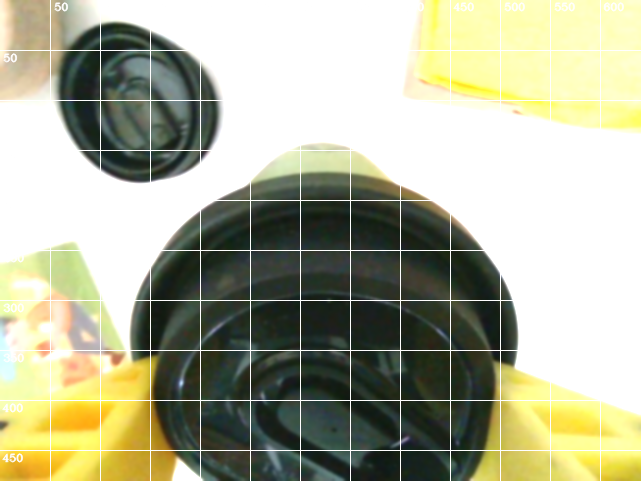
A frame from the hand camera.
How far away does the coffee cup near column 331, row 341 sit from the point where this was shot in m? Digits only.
0.07
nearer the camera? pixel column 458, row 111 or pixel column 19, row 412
pixel column 19, row 412
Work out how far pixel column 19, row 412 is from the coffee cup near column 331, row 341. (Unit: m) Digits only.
0.06
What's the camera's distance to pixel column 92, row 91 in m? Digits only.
0.24
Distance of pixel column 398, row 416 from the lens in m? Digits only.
0.08
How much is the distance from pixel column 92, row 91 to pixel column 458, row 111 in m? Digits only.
0.24
